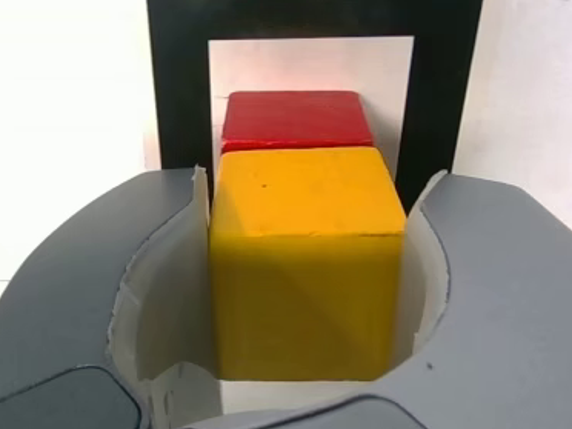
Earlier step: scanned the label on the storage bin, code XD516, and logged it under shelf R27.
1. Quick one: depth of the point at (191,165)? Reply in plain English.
20.5 cm from the camera.
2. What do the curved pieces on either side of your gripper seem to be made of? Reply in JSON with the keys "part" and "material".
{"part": "curved gripper pieces", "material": "plastic, by the look of it"}
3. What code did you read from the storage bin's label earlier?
The code on the storage bin's label was XD516.
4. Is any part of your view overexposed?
Yes, the pale surface on the left is so bright that it's washed out to nearly pure white.
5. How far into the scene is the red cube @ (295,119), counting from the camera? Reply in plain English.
It's 16.4 cm away.
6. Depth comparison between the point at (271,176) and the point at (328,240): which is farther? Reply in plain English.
I'd go with the point at (271,176).
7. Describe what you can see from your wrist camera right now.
A yellow-orange block sits between two grey gripper fingers, with a red block just beyond it. Both are on a pale surface, and a thick black border frames the area around the red block on the sides and far end.
